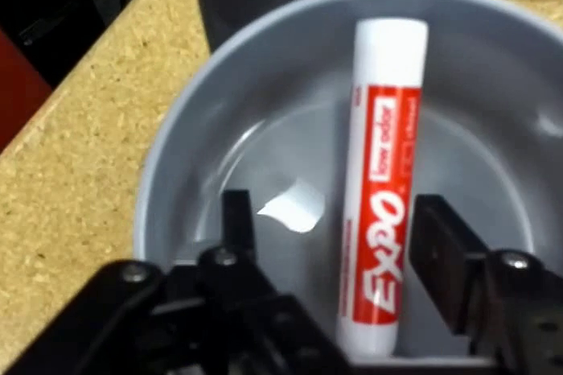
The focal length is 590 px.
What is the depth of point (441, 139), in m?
0.198
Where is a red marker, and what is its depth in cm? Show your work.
Position in the image: (390, 43)
Opposite edges: (346, 184), (410, 190)
Apparent size = √((410 - 346)² + (190 - 184)²) = 64 px
True size ≈ 1.9 cm
Depth = focal length × true size / apparent size = 590 × 1.9 / 64 = 17.5 cm
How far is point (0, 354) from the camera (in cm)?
18.8
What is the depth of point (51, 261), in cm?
19.4
